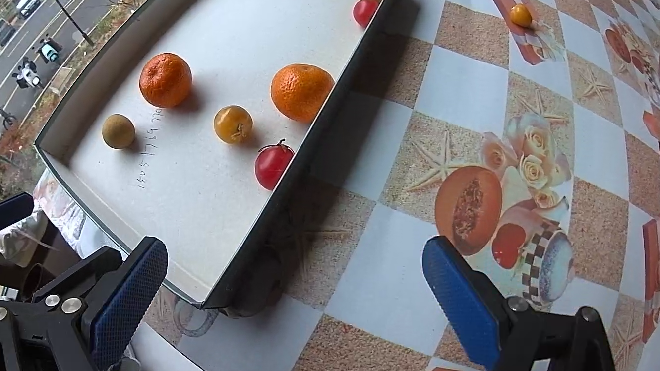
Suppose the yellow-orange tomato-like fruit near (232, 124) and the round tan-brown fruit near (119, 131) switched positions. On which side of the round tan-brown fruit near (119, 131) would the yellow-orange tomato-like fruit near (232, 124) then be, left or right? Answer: left
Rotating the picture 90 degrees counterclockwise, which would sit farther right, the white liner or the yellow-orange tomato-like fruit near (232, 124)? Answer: the yellow-orange tomato-like fruit
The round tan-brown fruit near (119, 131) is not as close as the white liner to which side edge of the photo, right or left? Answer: right
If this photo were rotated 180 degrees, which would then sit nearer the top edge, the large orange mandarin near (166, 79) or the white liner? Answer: the large orange mandarin
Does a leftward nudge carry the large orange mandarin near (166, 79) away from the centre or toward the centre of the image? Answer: away from the centre
